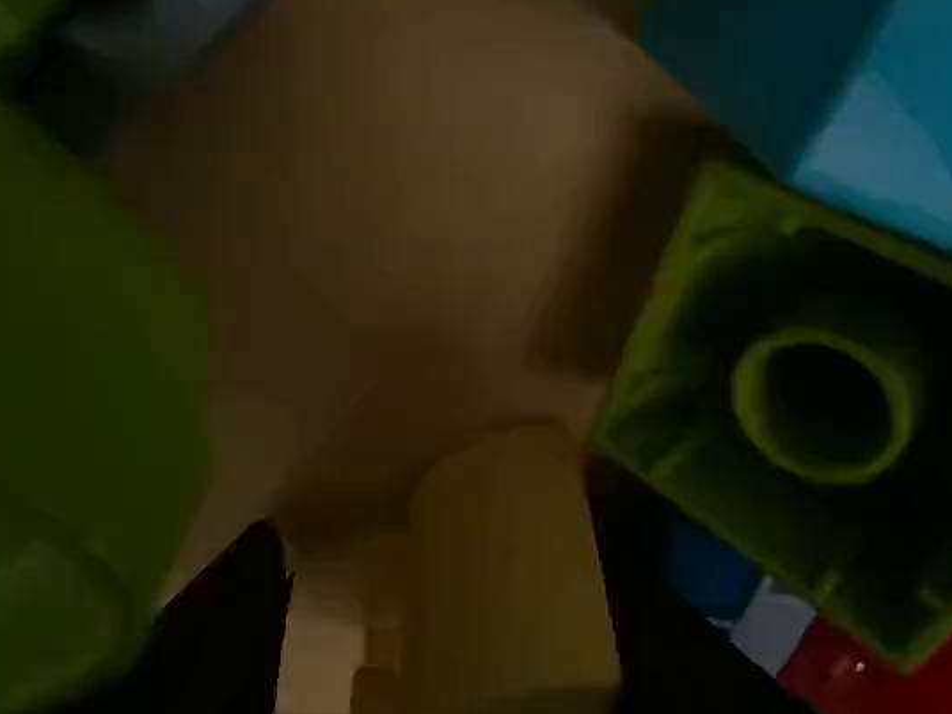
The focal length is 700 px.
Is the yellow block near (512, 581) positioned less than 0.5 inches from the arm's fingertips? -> No
